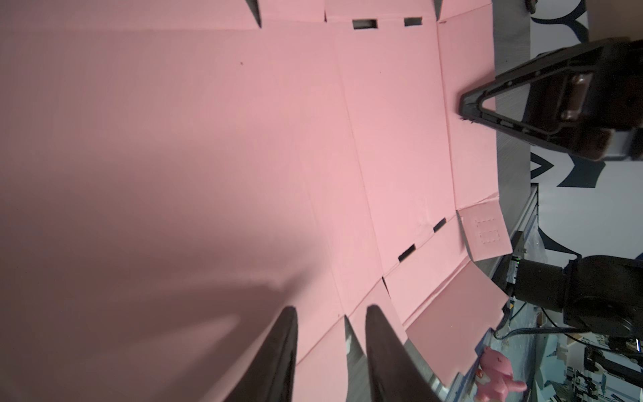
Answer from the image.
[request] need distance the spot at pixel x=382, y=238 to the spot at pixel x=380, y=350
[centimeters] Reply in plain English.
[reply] Straight-line distance, the spot at pixel x=382, y=238 to the spot at pixel x=380, y=350: 8.4 centimeters.
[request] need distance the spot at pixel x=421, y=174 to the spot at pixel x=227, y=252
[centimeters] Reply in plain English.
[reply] Straight-line distance, the spot at pixel x=421, y=174 to the spot at pixel x=227, y=252: 14.2 centimeters.
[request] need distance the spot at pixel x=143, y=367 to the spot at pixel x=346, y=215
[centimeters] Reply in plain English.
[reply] Straight-line distance, the spot at pixel x=143, y=367 to the spot at pixel x=346, y=215: 9.6 centimeters.
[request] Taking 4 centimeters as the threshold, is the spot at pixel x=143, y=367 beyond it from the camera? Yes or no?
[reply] yes
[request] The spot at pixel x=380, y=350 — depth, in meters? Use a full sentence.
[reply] The distance between the lens and the spot at pixel x=380, y=350 is 0.066 meters.
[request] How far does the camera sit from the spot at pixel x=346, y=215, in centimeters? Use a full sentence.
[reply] The z-distance from the camera to the spot at pixel x=346, y=215 is 12.5 centimeters.
